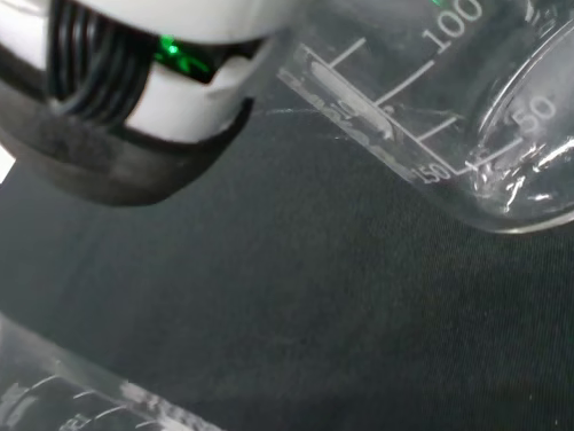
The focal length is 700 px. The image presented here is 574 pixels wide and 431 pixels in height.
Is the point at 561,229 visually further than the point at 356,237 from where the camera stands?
No

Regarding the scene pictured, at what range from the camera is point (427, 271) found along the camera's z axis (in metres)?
0.201

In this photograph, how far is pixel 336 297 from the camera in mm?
222

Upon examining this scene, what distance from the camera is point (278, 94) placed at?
13.29 inches

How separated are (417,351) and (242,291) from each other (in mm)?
91

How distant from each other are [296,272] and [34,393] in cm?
13.7

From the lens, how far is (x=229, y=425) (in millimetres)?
223

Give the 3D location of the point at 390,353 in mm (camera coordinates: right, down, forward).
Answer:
(28, 38, 193)

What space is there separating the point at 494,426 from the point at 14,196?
507mm

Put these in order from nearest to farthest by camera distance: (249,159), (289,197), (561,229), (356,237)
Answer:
(561,229), (356,237), (289,197), (249,159)

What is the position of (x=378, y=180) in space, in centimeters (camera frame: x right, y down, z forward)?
(3.2, -1.2, 24.2)

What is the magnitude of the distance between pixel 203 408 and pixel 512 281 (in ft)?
0.377

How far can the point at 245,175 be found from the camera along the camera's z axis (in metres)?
0.313

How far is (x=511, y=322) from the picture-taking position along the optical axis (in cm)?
17.1

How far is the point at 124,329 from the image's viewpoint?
1.020ft

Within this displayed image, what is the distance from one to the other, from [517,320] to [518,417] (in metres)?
0.025

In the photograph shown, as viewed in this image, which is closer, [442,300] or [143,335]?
[442,300]

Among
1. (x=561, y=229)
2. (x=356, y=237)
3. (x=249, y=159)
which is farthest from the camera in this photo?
(x=249, y=159)

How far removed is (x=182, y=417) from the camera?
0.147 m

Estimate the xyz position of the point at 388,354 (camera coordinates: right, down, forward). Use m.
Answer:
(0.028, 0.038, 0.193)

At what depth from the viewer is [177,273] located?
307mm

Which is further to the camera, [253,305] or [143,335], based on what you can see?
[143,335]

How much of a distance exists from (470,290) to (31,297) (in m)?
0.308
